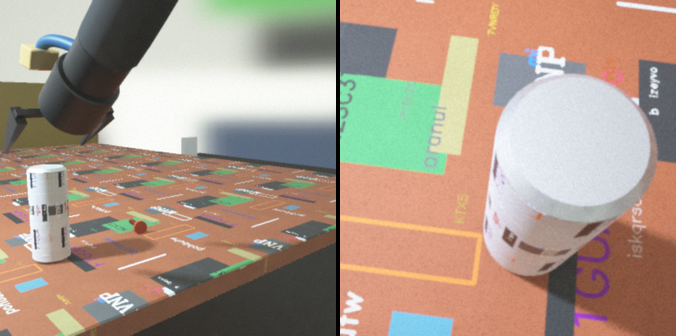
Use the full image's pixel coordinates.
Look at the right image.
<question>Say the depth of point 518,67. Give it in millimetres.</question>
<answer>306</answer>
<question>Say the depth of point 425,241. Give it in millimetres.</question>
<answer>257</answer>
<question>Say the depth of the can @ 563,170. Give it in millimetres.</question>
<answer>136</answer>
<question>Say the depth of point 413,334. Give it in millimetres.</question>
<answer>238</answer>
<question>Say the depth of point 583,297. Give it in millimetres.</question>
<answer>254</answer>
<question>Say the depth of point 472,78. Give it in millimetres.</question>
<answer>300</answer>
